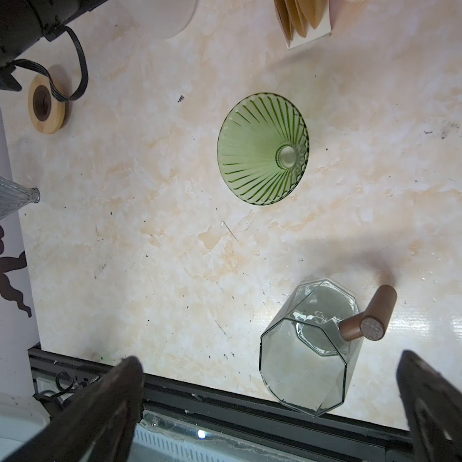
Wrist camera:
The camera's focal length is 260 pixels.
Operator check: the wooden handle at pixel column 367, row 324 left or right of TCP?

Right.

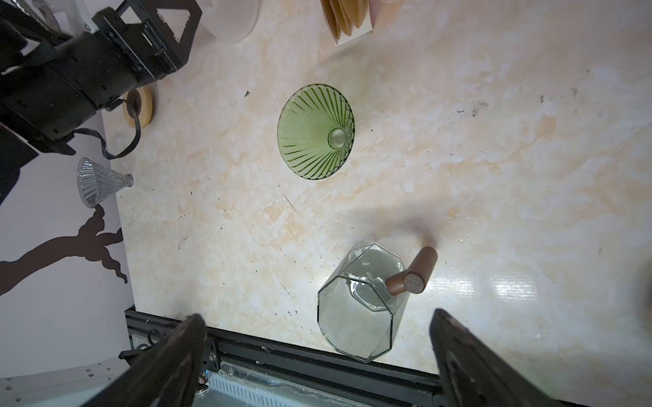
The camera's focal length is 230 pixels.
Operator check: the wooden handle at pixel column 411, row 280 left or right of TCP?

Right.

